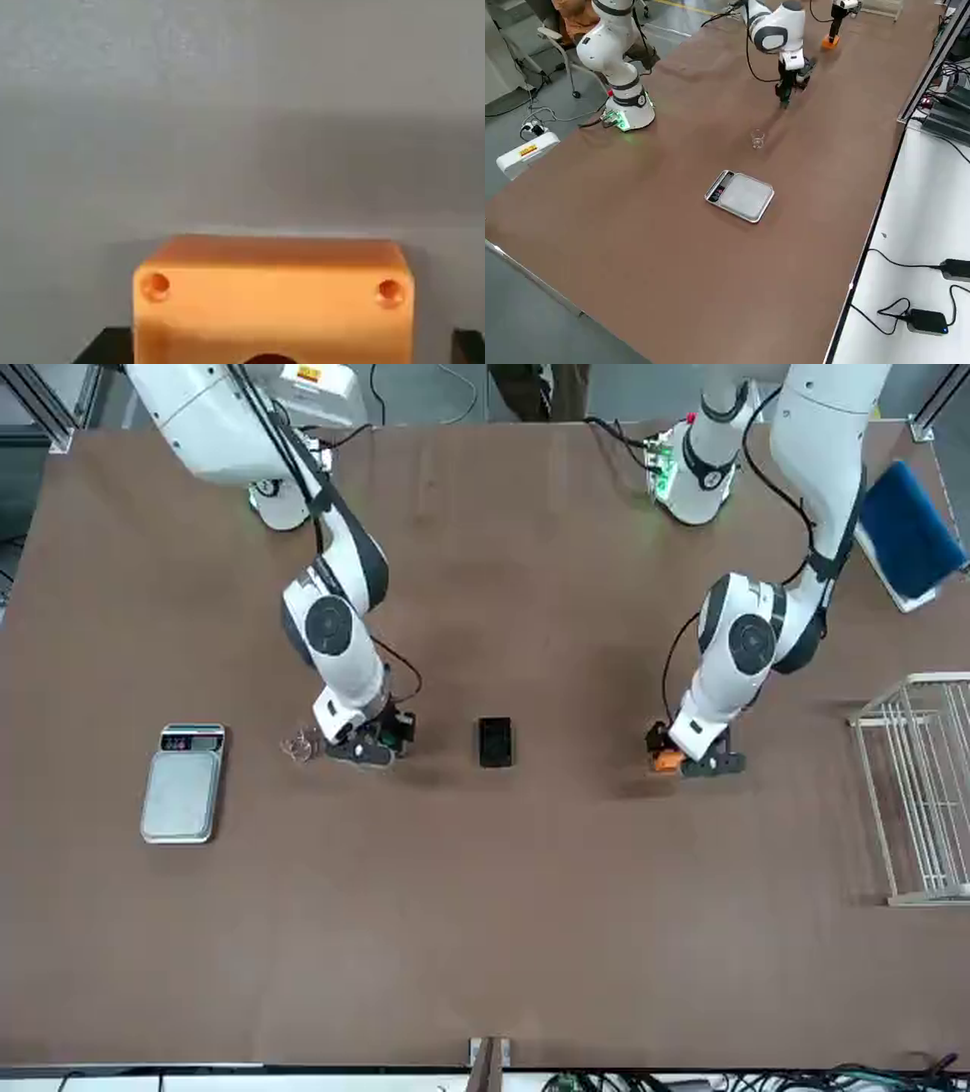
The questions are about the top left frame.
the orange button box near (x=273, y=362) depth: 153mm
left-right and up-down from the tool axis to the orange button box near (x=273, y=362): 6mm left / 5mm down
